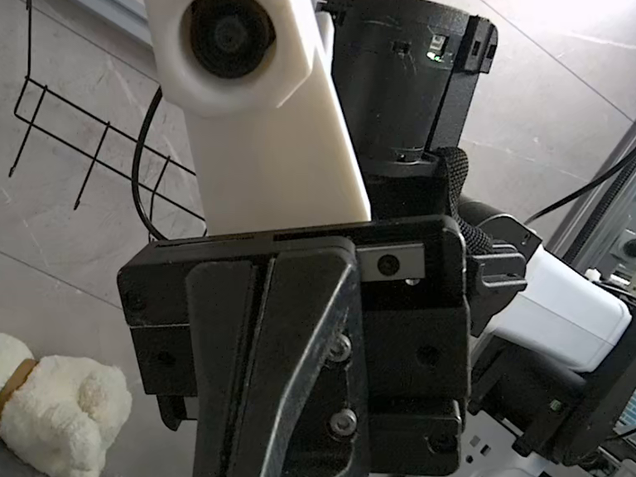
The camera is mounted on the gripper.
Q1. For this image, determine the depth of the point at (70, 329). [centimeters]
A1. It's 65.9 cm away.

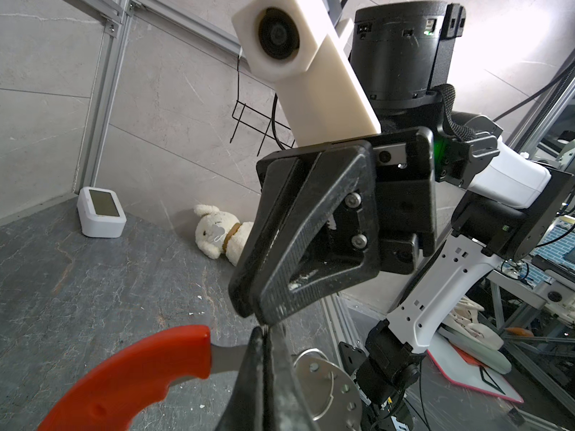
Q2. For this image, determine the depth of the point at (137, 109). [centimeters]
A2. It's 59.2 cm away.

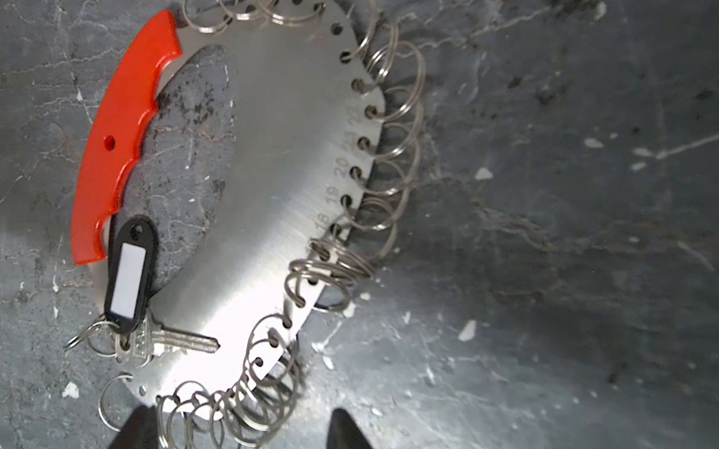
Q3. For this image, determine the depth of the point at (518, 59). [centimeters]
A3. It's 13.5 cm away.

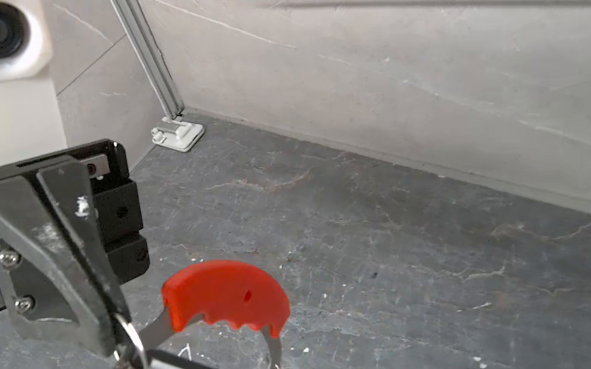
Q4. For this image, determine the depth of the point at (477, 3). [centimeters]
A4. It's 46.4 cm away.

